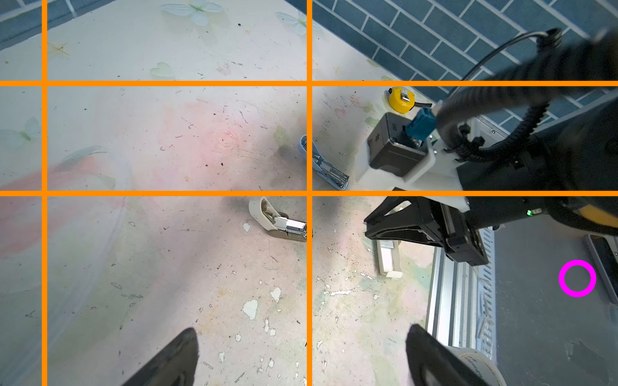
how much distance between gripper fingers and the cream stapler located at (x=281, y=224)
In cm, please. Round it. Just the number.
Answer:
21
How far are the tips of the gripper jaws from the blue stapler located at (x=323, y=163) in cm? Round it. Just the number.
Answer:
30
